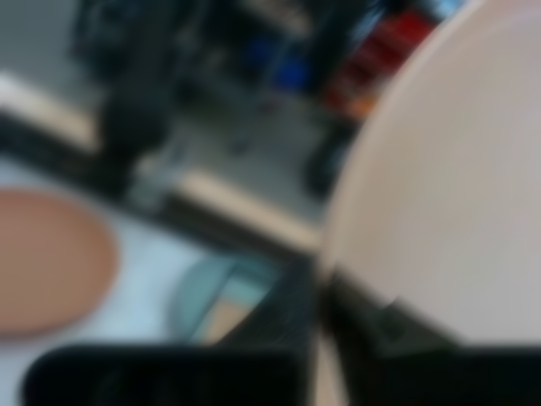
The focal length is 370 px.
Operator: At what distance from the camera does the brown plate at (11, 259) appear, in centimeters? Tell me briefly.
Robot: Maybe 36.3 cm.
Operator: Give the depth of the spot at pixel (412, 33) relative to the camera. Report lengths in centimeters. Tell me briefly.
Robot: It's 366.4 cm away.
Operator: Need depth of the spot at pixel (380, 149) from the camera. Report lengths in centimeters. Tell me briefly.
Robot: Approximately 10.8 cm.
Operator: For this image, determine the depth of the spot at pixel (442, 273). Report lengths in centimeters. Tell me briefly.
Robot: It's roughly 12.6 cm from the lens.
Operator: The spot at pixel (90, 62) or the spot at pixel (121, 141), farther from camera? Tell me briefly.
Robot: The spot at pixel (90, 62) sits farther back.
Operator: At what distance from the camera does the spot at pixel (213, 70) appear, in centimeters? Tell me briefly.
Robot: I'd say 285.7 cm.
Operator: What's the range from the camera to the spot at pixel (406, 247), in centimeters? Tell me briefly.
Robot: The spot at pixel (406, 247) sits about 12.0 cm away.
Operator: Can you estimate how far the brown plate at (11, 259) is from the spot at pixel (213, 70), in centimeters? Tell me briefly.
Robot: Around 272.8 cm, point to point.
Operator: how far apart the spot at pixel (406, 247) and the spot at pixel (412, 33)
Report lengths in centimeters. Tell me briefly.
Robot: Around 418.2 cm.
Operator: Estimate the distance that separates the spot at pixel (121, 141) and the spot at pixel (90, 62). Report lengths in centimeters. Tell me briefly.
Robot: approx 240.5 cm
